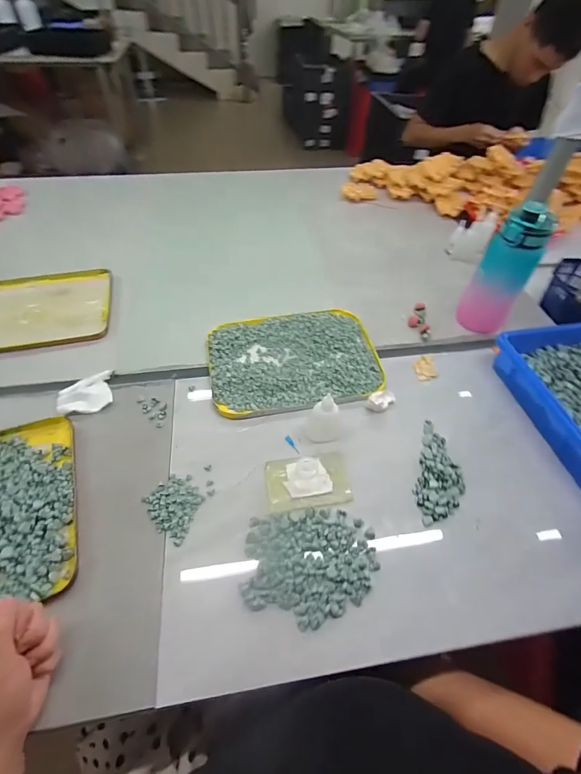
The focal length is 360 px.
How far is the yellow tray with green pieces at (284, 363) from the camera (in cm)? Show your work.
Opposite edges: (209, 378), (376, 350)
True size ≈ 28.3 cm
Size in pixels = √((376 − 209)² + (378 − 350)²) = 169 px
Distance from the camera = focal length × true size / size in pixels = 360 × 28.3 / 169 = 60.3 cm
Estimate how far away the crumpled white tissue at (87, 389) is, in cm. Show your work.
Opposite edges: (56, 409), (110, 389)
True size ≈ 8.9 cm
Size in pixels = √((110 − 56)² + (409 − 389)²) = 58 px
Distance from the camera = focal length × true size / size in pixels = 360 × 8.9 / 58 = 55.2 cm
